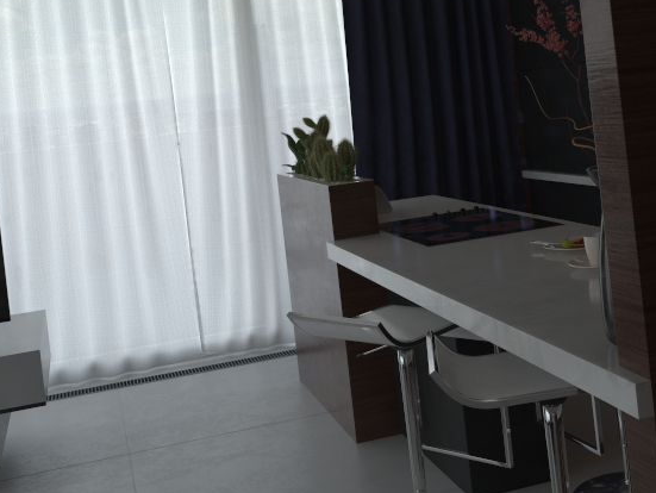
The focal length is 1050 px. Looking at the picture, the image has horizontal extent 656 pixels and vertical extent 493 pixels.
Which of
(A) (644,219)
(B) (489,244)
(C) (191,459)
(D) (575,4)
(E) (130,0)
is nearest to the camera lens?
(A) (644,219)

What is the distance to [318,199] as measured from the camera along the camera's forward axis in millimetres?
4109

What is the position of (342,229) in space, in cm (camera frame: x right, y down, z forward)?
(5, -7, 395)

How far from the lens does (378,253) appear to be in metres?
3.52

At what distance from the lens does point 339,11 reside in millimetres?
5654

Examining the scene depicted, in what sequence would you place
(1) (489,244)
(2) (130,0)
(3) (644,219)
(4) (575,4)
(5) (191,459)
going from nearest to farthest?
(3) (644,219), (1) (489,244), (5) (191,459), (4) (575,4), (2) (130,0)

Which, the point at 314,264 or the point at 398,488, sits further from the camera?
the point at 314,264

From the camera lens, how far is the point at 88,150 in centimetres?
538

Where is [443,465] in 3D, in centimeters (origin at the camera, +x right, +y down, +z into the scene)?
(39, 72, 362)

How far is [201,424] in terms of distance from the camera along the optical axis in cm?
457

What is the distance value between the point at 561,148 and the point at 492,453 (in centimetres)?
241

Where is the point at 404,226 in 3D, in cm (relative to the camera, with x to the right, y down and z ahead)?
(29, -8, 406)

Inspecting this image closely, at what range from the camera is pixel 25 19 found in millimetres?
5245

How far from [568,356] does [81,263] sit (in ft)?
12.8

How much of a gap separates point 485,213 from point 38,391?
177cm

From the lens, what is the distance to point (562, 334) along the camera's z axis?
215 cm

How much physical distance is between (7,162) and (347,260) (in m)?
2.38

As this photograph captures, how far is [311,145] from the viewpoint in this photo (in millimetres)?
4363

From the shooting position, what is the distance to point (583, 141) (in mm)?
5117

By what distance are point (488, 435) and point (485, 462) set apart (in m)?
0.08

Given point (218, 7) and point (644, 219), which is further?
point (218, 7)

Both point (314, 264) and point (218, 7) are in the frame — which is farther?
point (218, 7)

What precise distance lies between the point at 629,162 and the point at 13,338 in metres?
3.08
